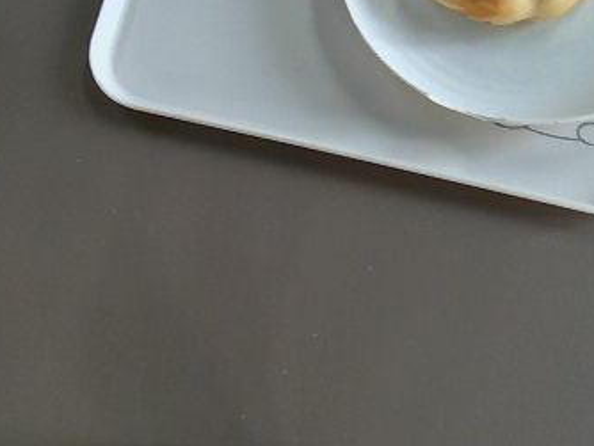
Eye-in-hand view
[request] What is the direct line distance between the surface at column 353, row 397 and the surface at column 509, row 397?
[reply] 73 millimetres
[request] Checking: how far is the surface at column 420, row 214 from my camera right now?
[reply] 419 millimetres
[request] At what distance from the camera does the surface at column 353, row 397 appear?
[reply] 403 millimetres
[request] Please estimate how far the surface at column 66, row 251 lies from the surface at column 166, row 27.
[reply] 136 millimetres
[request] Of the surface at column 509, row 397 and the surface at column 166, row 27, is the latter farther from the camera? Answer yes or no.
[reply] yes
